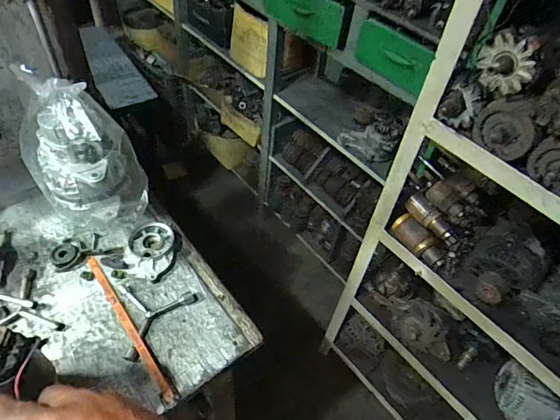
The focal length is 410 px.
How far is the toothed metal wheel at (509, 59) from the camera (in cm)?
62.0
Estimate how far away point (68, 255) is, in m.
0.72
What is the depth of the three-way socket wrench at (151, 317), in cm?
66.6
